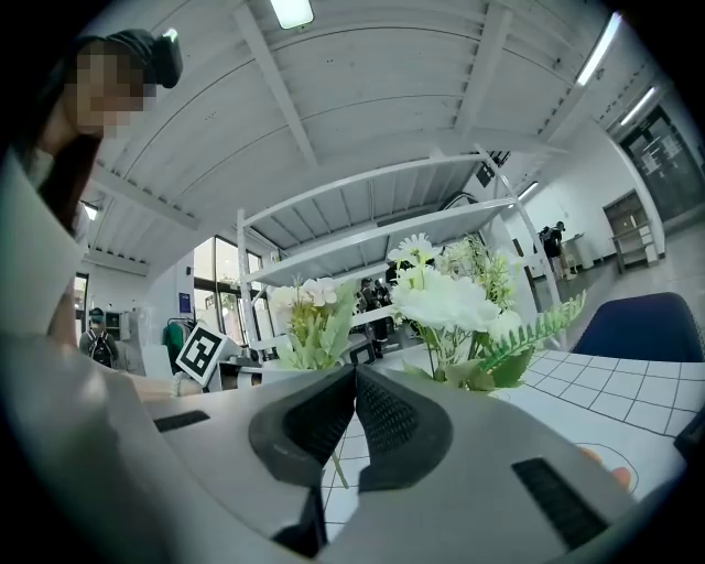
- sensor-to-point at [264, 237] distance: 132 cm.
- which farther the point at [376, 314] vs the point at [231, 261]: The point at [231, 261].
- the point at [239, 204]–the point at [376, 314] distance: 238 cm.
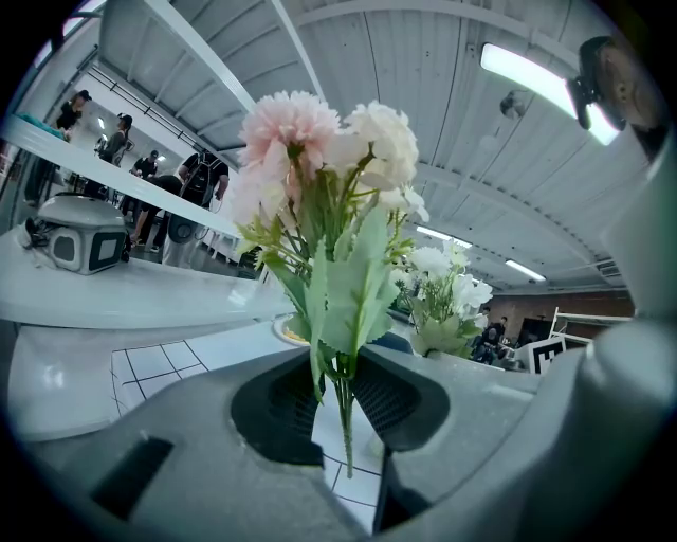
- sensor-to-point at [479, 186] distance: 165 cm.
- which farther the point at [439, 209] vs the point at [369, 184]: The point at [439, 209].
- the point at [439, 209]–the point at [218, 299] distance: 355 cm.
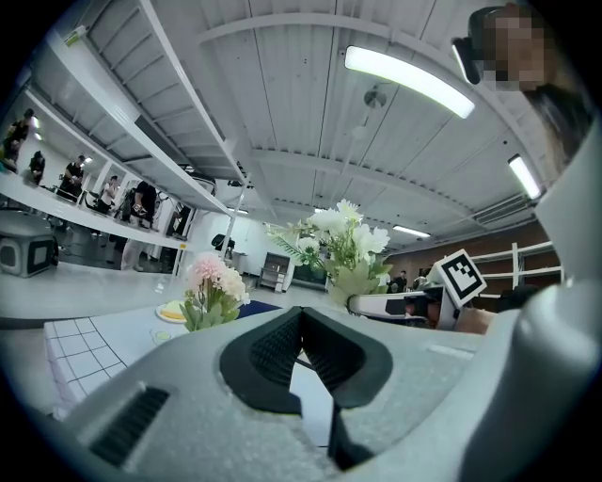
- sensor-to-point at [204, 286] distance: 21 cm.
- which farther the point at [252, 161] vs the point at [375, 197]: The point at [375, 197].
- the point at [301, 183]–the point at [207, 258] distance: 320 cm.
